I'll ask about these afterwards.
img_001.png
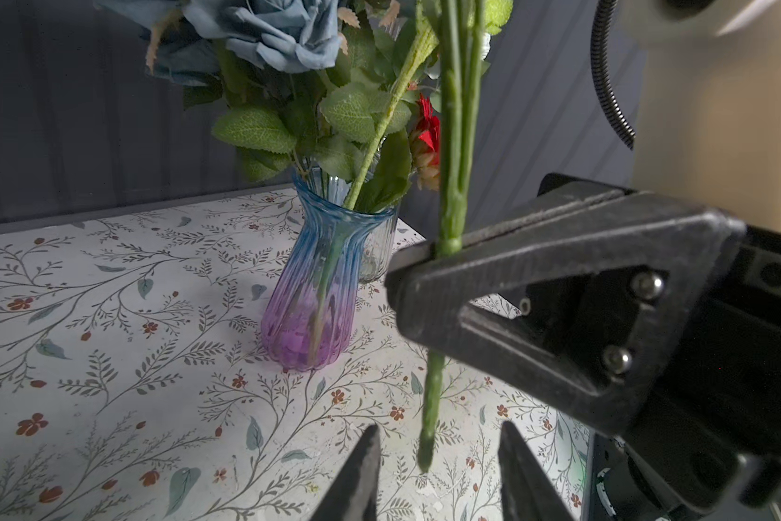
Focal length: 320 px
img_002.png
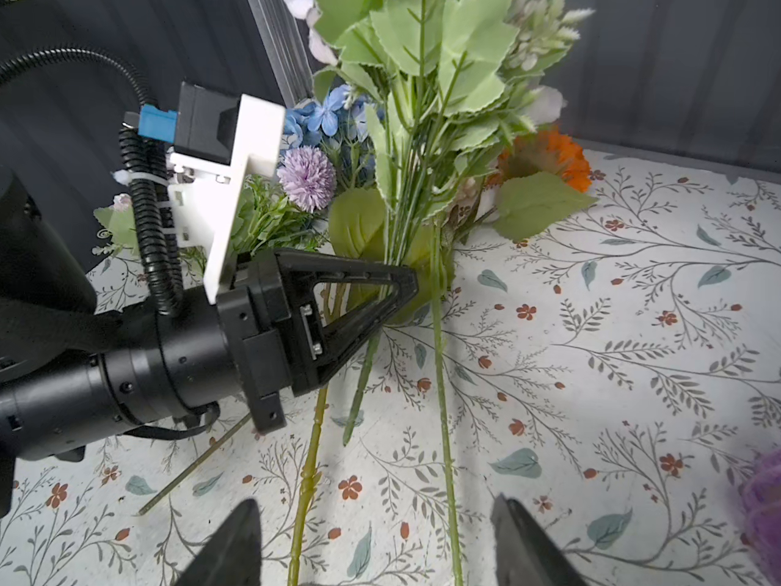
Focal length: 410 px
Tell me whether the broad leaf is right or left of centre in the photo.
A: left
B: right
B
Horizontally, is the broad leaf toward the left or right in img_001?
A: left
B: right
A
